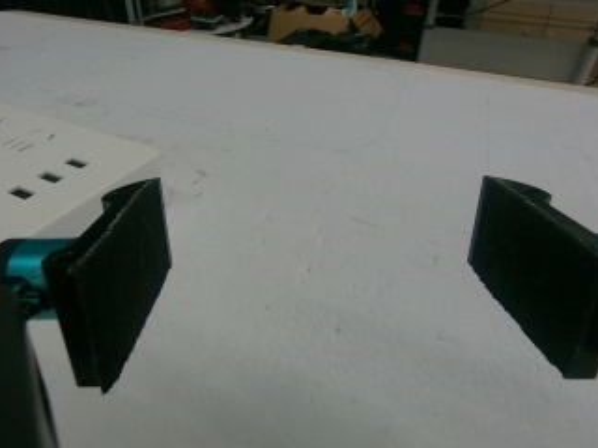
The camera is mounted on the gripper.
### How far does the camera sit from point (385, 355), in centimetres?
Point (385, 355) sits 14.6 cm from the camera.

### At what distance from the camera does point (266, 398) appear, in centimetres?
Relative to the camera, point (266, 398) sits at a depth of 13.2 cm.

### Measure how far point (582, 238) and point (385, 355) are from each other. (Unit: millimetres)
Point (385, 355) lies at a distance from point (582, 238) of about 88 mm.

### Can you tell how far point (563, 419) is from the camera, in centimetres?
The distance from the camera to point (563, 419) is 13.1 cm.

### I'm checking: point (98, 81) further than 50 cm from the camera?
No

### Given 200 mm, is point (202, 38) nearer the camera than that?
No

